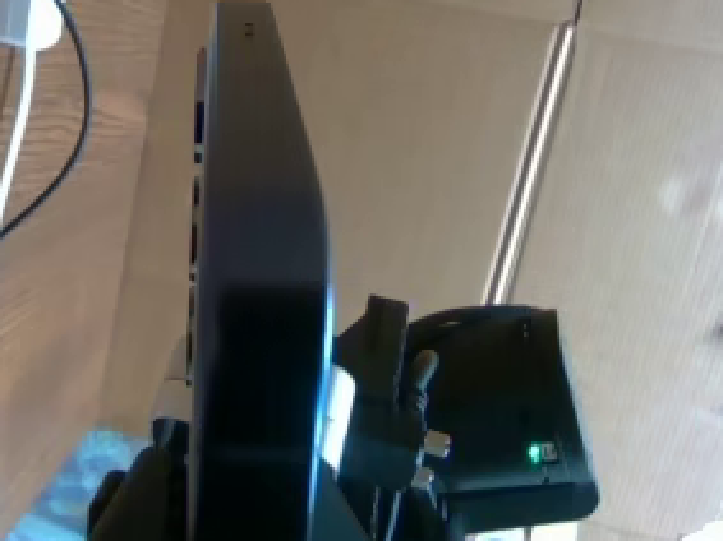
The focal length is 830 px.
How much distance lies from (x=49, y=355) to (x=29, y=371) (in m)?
0.052

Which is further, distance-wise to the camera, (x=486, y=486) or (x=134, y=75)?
(x=134, y=75)

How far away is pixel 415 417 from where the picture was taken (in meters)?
0.279

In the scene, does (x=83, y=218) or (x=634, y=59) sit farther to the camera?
(x=634, y=59)

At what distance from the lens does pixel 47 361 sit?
0.769 meters

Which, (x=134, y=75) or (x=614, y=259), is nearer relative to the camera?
(x=134, y=75)

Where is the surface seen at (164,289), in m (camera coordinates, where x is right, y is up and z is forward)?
(-0.239, -0.024, 0.991)

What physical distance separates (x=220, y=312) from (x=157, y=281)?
0.960 meters

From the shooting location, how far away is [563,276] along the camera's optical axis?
982 millimetres

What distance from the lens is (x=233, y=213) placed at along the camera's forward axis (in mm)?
65

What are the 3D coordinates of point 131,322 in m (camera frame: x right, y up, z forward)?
(-0.284, -0.065, 1.003)

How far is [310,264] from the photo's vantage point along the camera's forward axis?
6.1 centimetres

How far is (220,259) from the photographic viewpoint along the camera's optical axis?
60mm

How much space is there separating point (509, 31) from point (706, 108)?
0.716 feet

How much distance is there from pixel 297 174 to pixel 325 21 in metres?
0.882

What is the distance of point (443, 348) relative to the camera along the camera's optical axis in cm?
29.6

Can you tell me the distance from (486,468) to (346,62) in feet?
2.297

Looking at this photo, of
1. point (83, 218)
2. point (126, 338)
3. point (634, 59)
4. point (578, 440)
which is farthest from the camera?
point (126, 338)

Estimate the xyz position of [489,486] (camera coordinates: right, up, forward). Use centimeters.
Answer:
(4.1, -7.1, 29.7)

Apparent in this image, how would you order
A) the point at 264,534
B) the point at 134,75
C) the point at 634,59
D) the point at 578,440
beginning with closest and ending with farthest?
1. the point at 264,534
2. the point at 578,440
3. the point at 134,75
4. the point at 634,59

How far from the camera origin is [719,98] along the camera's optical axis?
0.936 m

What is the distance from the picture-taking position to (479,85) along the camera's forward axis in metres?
0.930

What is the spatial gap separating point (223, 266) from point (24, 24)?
510 mm
